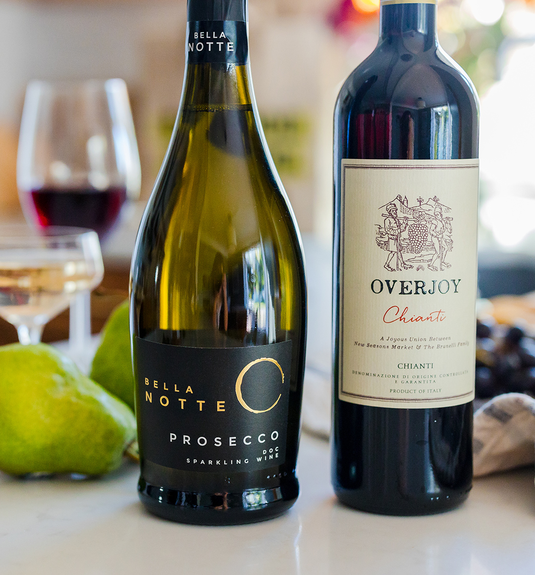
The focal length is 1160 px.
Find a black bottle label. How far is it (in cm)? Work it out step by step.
Position in the image: (212, 406)
Edges: (137, 401), (287, 411)
Size in the image = √((287 − 137)² + (411 − 401)²) = 150 px
Physical size ≈ 7.3 cm
Depth = focal length × physical size ÷ size in the image = 1160 × 7.3 ÷ 150 = 56.5 cm
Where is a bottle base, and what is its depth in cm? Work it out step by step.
Position in the image: (218, 505)
Edges: (142, 502), (293, 503)
Size in the image = √((293 − 142)² + (503 − 502)²) = 151 px
Physical size ≈ 7.4 cm
Depth = focal length × physical size ÷ size in the image = 1160 × 7.4 ÷ 151 = 56.8 cm
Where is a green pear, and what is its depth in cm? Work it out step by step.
Position in the image: (116, 358)
Edges: (116, 308), (117, 396)
Size in the image = √((117 − 116)² + (396 − 308)²) = 88 px
Physical size ≈ 5.2 cm
Depth = focal length × physical size ÷ size in the image = 1160 × 5.2 ÷ 88 = 68.5 cm
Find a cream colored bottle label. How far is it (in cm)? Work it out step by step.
Position in the image: (408, 282)
Edges: (406, 408), (409, 161)
Size in the image = √((409 − 406)² + (408 − 161)²) = 247 px
Physical size ≈ 12.0 cm
Depth = focal length × physical size ÷ size in the image = 1160 × 12.0 ÷ 247 = 56.4 cm
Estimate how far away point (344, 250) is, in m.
0.580
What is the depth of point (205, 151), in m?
0.597
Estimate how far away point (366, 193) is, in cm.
56.7
